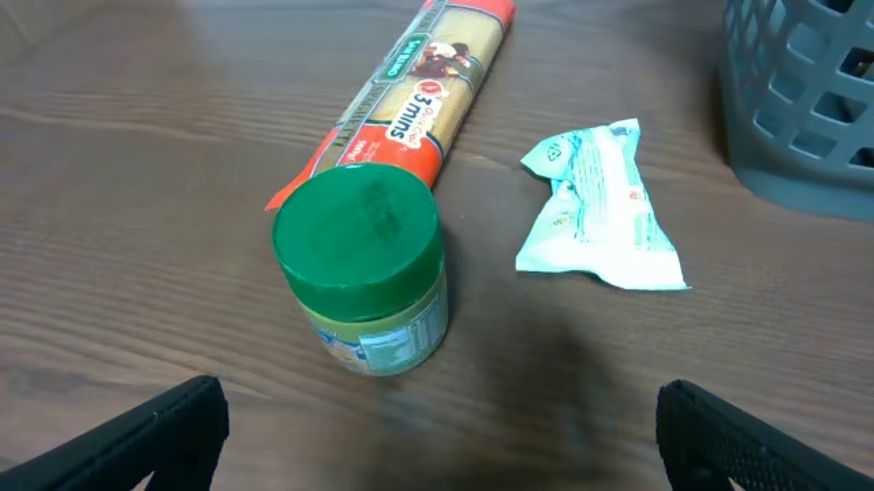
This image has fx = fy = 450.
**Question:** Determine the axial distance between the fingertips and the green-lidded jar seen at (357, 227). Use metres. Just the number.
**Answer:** 0.086

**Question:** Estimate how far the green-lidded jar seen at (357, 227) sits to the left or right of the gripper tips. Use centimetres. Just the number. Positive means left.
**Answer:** +3.1

